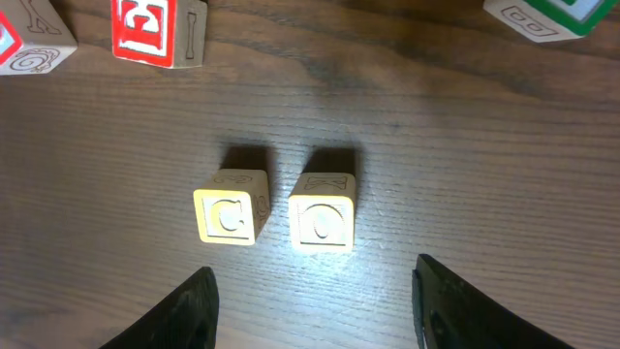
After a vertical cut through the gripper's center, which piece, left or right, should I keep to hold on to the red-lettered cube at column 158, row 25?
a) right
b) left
b
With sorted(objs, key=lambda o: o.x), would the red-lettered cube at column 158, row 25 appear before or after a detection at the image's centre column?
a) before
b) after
a
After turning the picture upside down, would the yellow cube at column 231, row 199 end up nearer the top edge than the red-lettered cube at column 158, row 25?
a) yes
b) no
a
